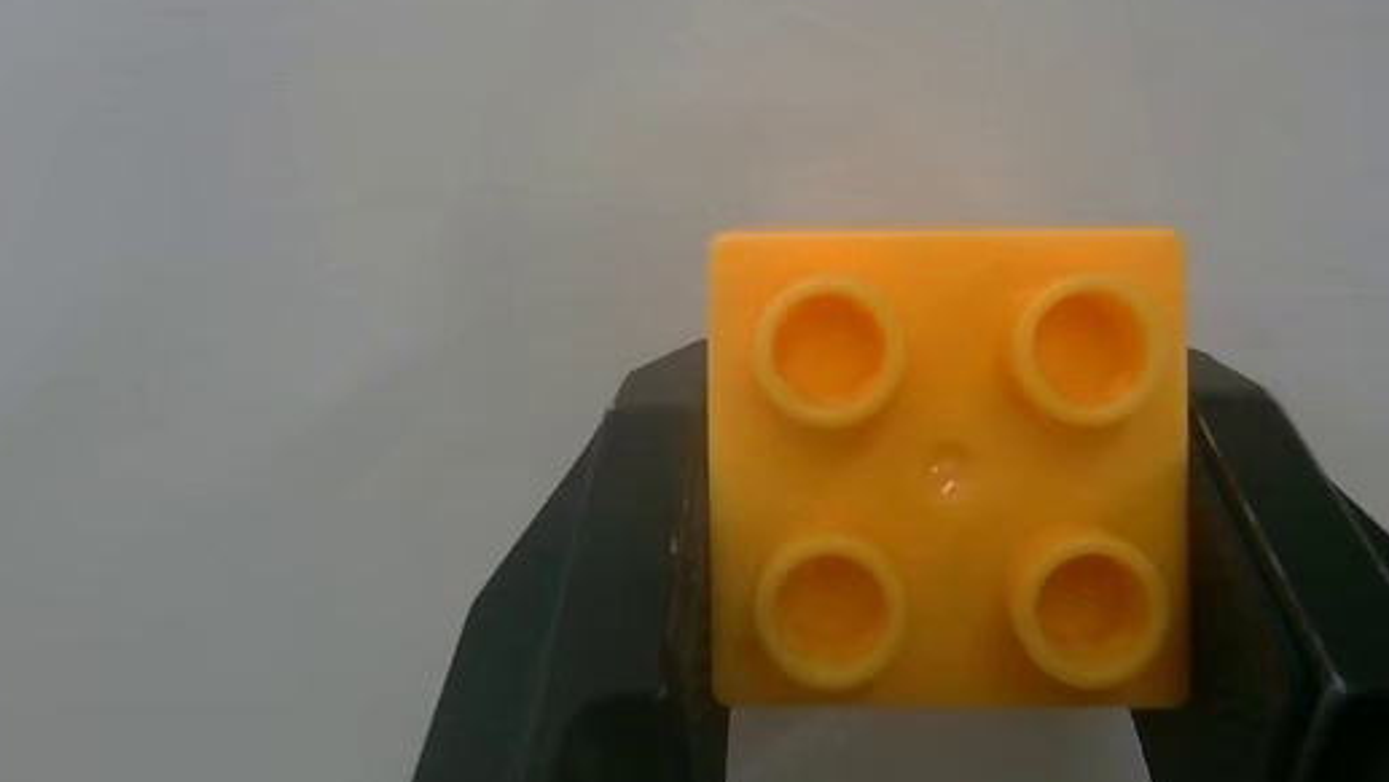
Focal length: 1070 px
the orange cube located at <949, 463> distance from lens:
7cm
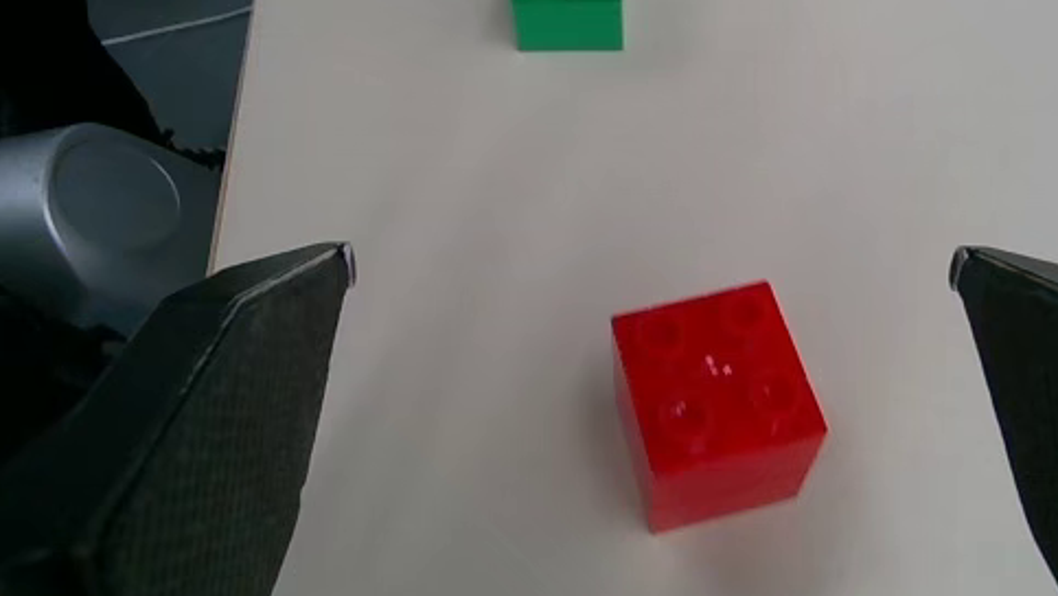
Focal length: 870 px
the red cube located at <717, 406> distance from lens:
15cm
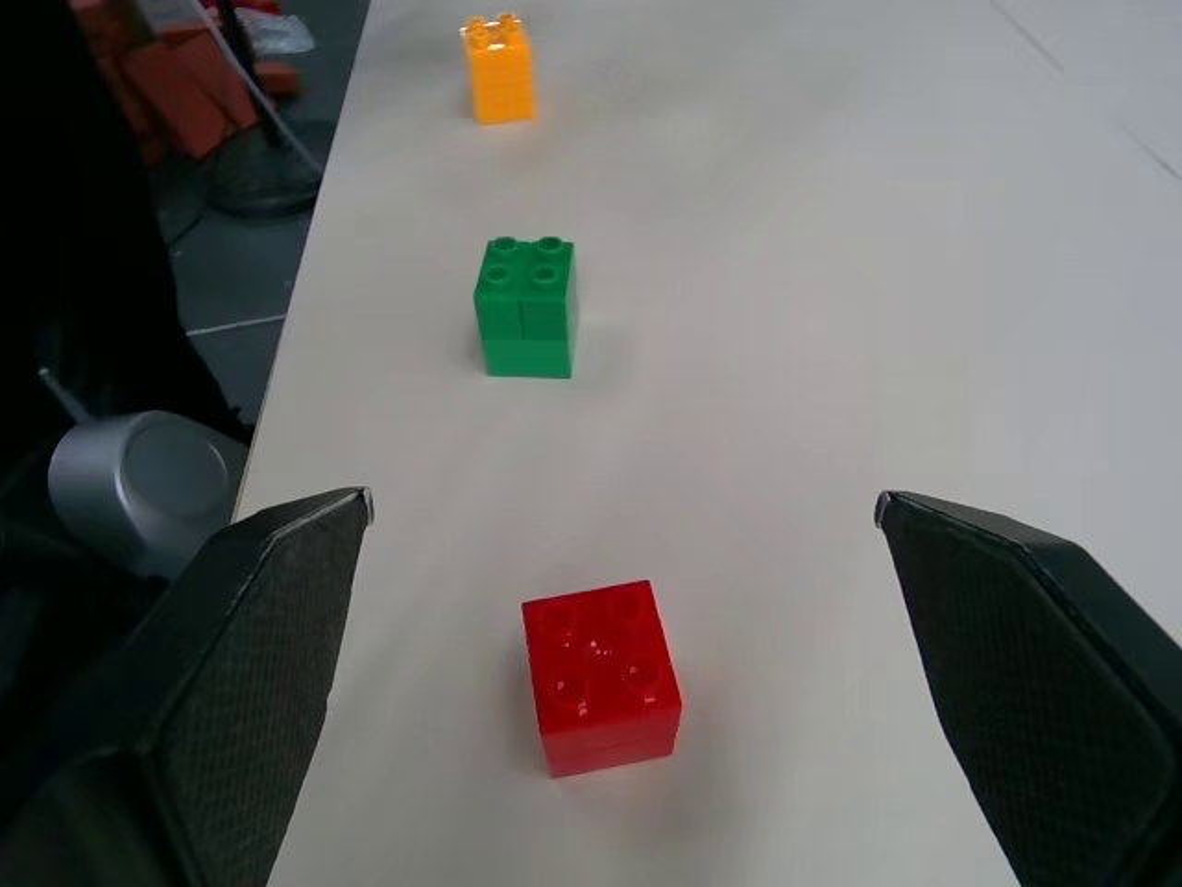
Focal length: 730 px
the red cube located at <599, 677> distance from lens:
16cm
